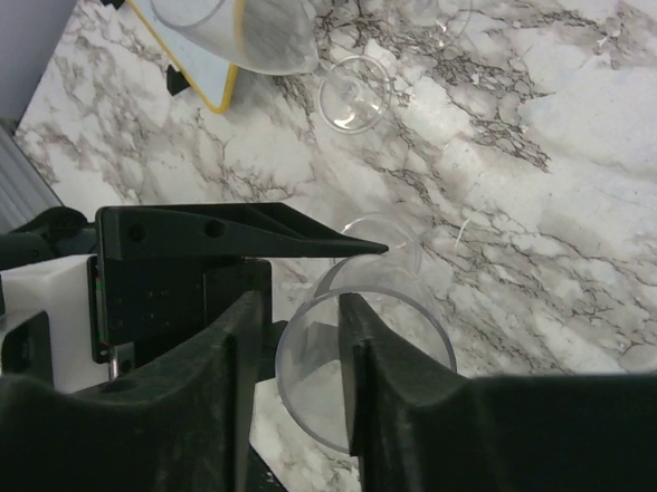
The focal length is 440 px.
1. Tell me whether the spot at pixel 249,143 is closer to the camera than the spot at pixel 507,326.
no
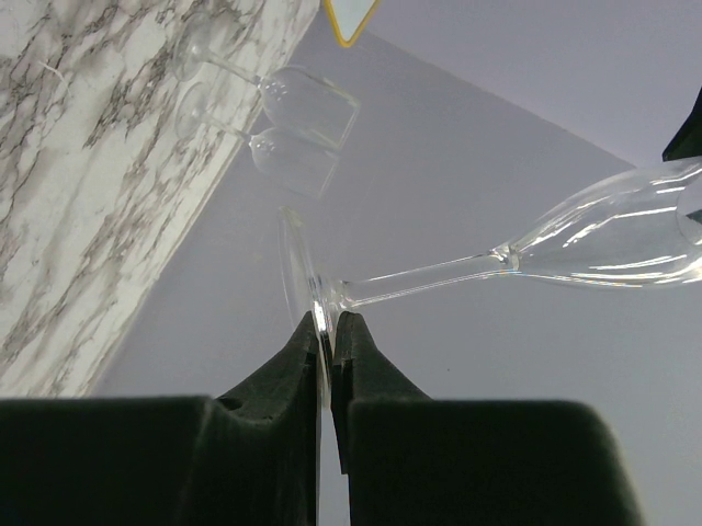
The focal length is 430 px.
2. Tell me whether the spot at pixel 681,156 is closer to the camera than the spot at pixel 284,486.
no
